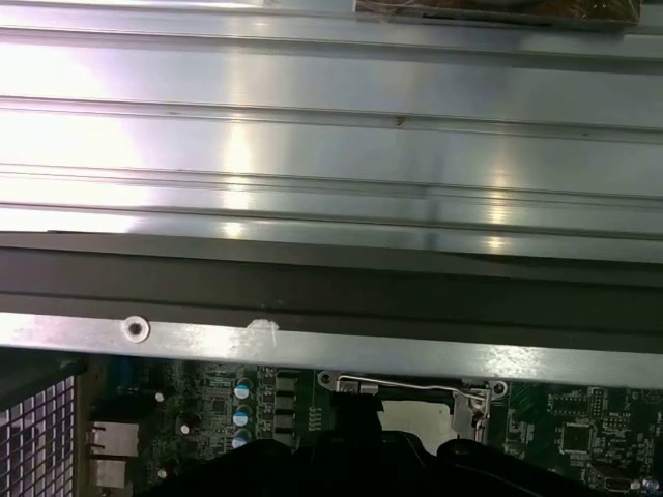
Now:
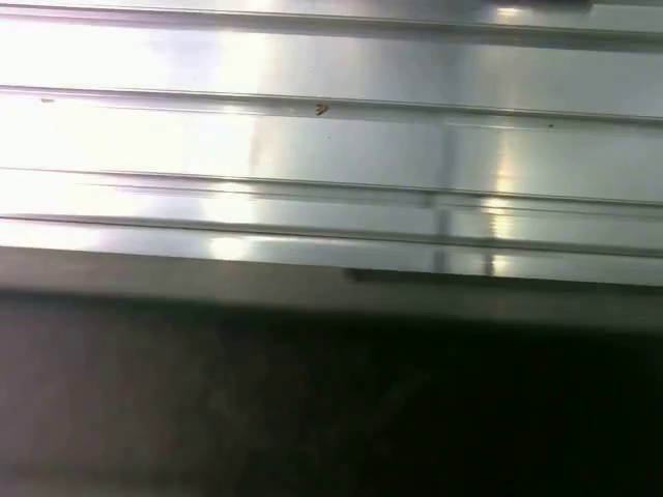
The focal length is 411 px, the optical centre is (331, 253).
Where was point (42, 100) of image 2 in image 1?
[174, 115]
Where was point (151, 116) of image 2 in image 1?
[263, 128]
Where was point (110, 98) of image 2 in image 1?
[229, 113]
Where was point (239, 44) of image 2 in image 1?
[336, 68]
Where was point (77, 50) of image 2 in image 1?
[202, 73]
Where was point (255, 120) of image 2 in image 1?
[348, 131]
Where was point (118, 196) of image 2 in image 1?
[236, 193]
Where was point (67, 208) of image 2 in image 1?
[195, 203]
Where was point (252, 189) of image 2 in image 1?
[345, 187]
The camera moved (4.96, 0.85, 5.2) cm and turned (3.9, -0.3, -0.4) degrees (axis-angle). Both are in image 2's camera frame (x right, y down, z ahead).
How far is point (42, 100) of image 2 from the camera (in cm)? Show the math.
Same point in image 1: (174, 115)
Lens distortion: small
Without the rotation = (174, 115) rotated by (-3.9, 0.3, 0.4) degrees = (180, 145)
Shift in x = 180 − 42 = 138 px
Pixels from centre = 180 − 331 = -151 px
Depth = (focal length × move right − pixels from centre × move ahead) / shift = (411 × 4.96 − (-151) × 5.2) / 138 = (2038.56 − (-785.2)) / 138 = 2823.76 / 138 = 20.5 cm
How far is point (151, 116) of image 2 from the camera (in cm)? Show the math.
Same point in image 1: (263, 128)
Lens distortion: small
Without the rotation = (263, 128) rotated by (-3.9, 0.3, 0.4) degrees = (267, 158)
Shift in x = 267 − 151 = 116 px
Pixels from centre = 267 − 331 = -64 px
Depth = (focal length × move right − pixels from centre × move ahead) / shift = (411 × 4.96 − (-64) × 5.2) / 116 = (2038.56 − (-332.8)) / 116 = 2371.36 / 116 = 20.4 cm
